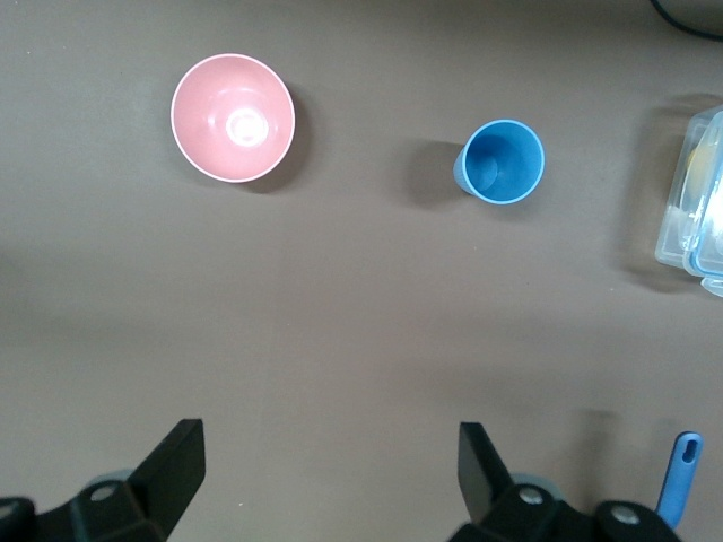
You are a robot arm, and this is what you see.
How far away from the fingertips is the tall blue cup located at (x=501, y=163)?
449 millimeters
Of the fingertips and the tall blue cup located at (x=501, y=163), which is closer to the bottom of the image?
the fingertips
